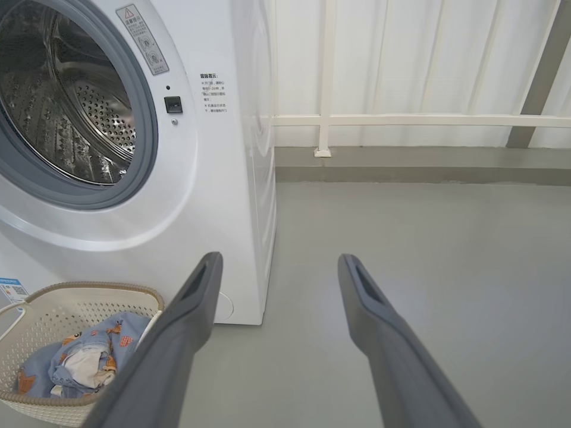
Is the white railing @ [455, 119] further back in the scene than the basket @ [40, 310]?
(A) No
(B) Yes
(B) Yes
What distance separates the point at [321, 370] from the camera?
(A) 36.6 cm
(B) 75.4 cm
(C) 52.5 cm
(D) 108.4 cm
(C) 52.5 cm
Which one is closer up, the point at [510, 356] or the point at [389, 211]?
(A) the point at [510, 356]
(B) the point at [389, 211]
(A) the point at [510, 356]
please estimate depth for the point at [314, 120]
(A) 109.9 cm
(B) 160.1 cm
(A) 109.9 cm
